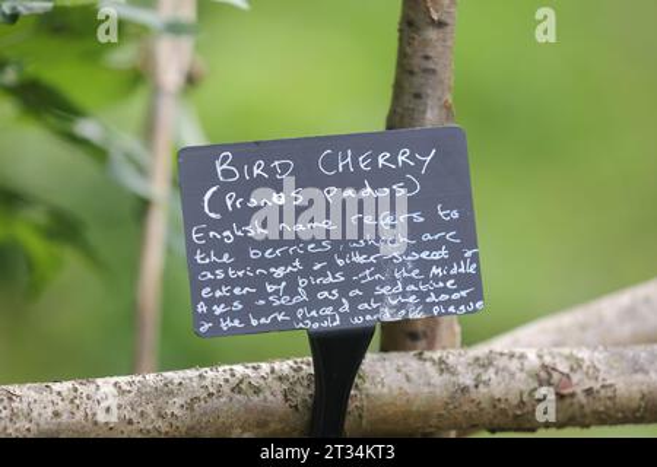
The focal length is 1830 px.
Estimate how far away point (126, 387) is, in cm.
75.5
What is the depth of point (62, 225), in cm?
95.7
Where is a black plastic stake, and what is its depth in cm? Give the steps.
Pixel: (335, 375)
Endpoints: (323, 437), (345, 330)
Span in the image = √((345 - 323)² + (437 - 330)²) = 109 px
Actual span ≈ 4.6 cm
Depth = focal length · actual span / span in the image = 1830 · 4.6 / 109 = 77.2 cm
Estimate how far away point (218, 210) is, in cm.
76.5
